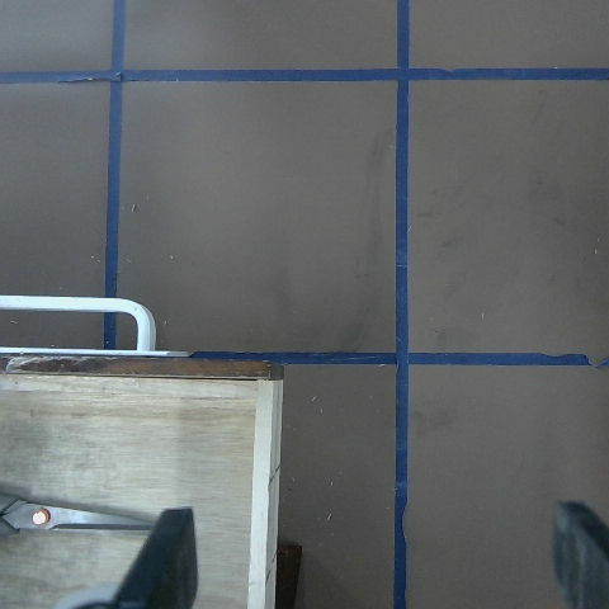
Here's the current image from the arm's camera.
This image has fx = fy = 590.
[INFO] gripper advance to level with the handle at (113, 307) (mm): 185
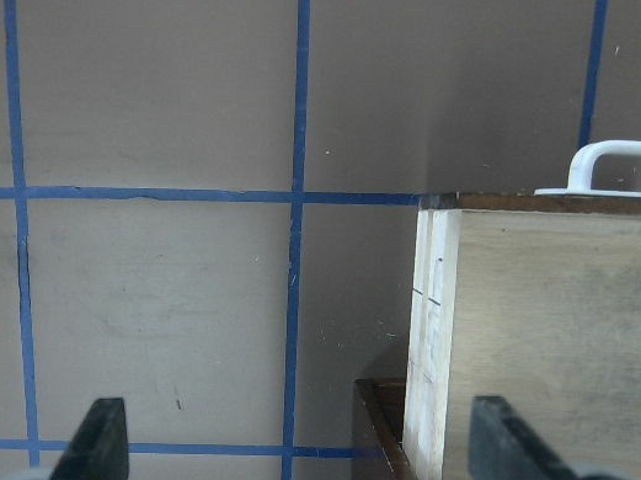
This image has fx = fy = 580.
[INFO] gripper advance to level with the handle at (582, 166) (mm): 272
